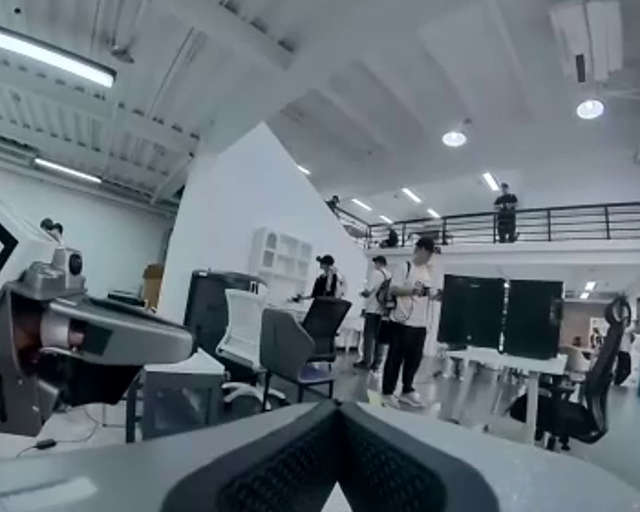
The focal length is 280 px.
Input: How far from the camera would you say the spot at (562, 419) is in cm? Just the number.
Output: 101
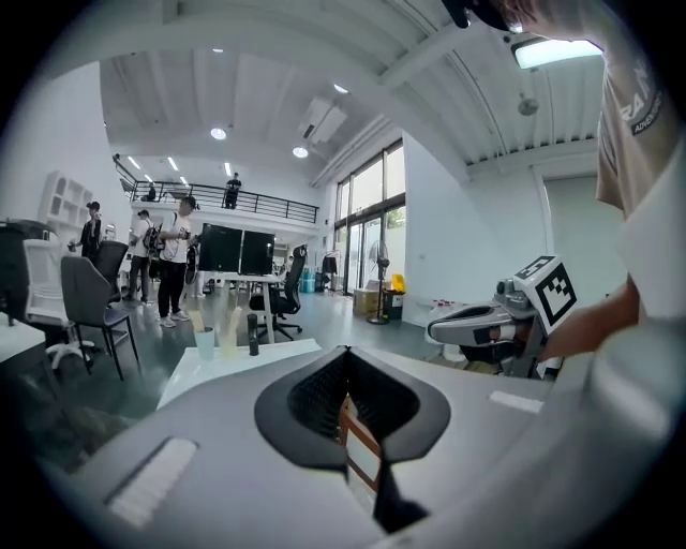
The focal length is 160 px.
Input: How far from the camera would you say the spot at (450, 230) is in cm? Just the number.
Output: 234
